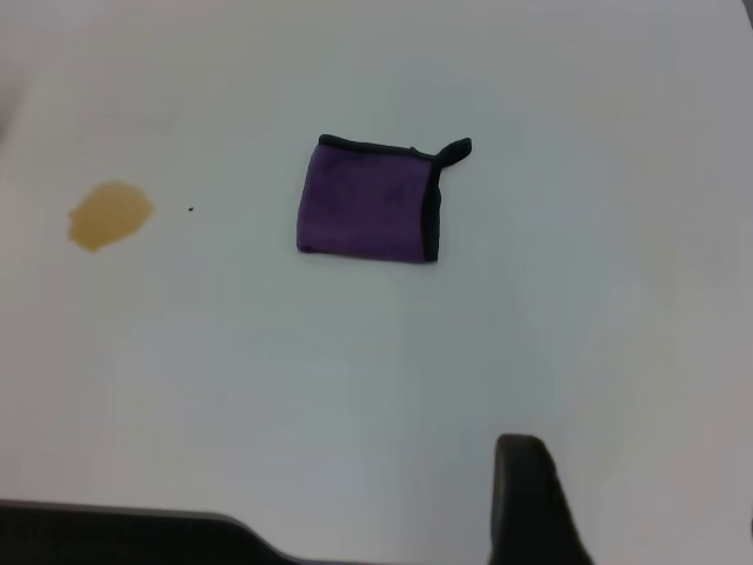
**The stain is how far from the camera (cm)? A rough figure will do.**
About 59 centimetres

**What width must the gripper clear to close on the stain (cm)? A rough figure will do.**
About 7 centimetres

